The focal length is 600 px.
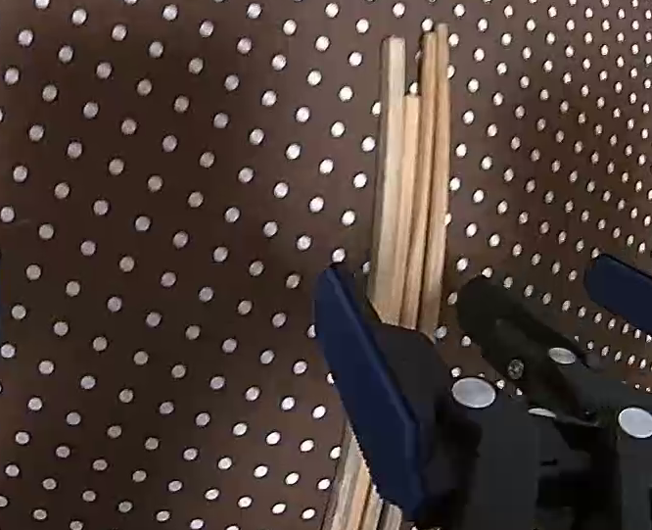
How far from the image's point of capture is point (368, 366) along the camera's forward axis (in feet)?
0.321

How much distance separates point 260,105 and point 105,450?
10.7cm

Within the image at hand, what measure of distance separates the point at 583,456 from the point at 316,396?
10.6cm

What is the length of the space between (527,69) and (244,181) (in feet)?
0.389

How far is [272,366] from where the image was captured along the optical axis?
17.5 centimetres

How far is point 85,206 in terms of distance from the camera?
14.8cm

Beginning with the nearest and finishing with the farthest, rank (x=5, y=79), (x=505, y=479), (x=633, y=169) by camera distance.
(x=505, y=479) < (x=5, y=79) < (x=633, y=169)

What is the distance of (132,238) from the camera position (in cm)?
15.4

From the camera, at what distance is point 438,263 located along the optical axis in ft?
0.633

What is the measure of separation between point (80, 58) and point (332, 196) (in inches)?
3.23

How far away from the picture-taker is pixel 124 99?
150mm

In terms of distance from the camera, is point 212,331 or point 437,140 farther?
point 437,140

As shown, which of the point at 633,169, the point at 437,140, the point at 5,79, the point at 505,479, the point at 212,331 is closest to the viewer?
the point at 505,479

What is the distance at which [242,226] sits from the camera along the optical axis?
0.167 meters

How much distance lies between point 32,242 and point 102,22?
2.48 inches

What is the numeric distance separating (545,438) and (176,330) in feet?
0.347

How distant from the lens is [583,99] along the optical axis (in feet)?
0.740

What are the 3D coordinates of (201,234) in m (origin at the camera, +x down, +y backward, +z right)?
(-0.008, -0.162, -0.034)

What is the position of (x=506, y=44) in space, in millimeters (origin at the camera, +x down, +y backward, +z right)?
(-76, -208, 70)

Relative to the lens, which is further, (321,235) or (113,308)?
(321,235)

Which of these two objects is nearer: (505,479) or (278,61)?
(505,479)

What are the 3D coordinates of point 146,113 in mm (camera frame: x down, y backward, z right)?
(-40, -152, -48)

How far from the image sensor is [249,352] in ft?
0.562
